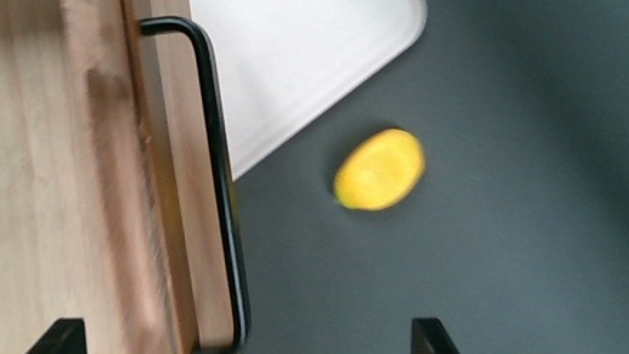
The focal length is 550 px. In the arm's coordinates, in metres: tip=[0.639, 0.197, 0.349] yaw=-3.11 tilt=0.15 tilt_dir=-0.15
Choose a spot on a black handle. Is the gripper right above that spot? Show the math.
Black handle: pixel (166, 23)
Where the gripper would land: (329, 154)
Offset right in the image ≈ -0.045 m
Offset up in the image ≈ 0.093 m
Image right, in the arm's axes = (cos(yaw), sin(yaw)) = (cos(-3.11), sin(-3.11)) = (-1.000, -0.032)
Image up, in the arm's axes = (-sin(yaw), cos(yaw)) = (0.032, -1.000)
Move = offset right · image right + offset up · image up = -0.045 · (-1.000, -0.032) + 0.093 · (0.032, -1.000) = (0.048, -0.092) m
Target = tip + move = (0.639, 0.197) + (0.048, -0.092) = (0.687, 0.105) m
Length of the move = √(0.048² + (-0.092)²) = 0.104 m
Lined up (within 0.02 m)? 0.104 ≥ 0.02, so no
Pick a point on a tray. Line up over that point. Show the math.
Tray: pixel (304, 2)
Where the gripper would land: (329, 154)
Offset right in the image ≈ -0.021 m
Offset up in the image ≈ 0.141 m
Image right, in the arm's axes = (cos(yaw), sin(yaw)) = (cos(-3.11), sin(-3.11)) = (-1.000, -0.032)
Image up, in the arm's axes = (-sin(yaw), cos(yaw)) = (0.032, -1.000)
Move = offset right · image right + offset up · image up = -0.021 · (-1.000, -0.032) + 0.141 · (0.032, -1.000) = (0.026, -0.140) m
Target = tip + move = (0.639, 0.197) + (0.026, -0.140) = (0.665, 0.057) m
Length of the move = √(0.026² + (-0.140)²) = 0.142 m
Lined up before the move (within 0.02 m)? 0.142 ≥ 0.02, so no
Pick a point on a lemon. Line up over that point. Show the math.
Lemon: pixel (380, 172)
Where the gripper would land: (329, 154)
Offset right in the image ≈ 0.046 m
Offset up in the image ≈ -0.009 m
Image right, in the arm's axes = (cos(yaw), sin(yaw)) = (cos(-3.11), sin(-3.11)) = (-1.000, -0.032)
Image up, in the arm's axes = (-sin(yaw), cos(yaw)) = (0.032, -1.000)
Move = offset right · image right + offset up · image up = 0.046 · (-1.000, -0.032) + (-0.009) · (0.032, -1.000) = (-0.046, 0.008) m
Target = tip + move = (0.639, 0.197) + (-0.046, 0.008) = (0.593, 0.205) m
Length of the move = √((-0.046)² + 0.008²) = 0.047 m
Lined up before the move (within 0.02 m)? 0.047 ≥ 0.02, so no
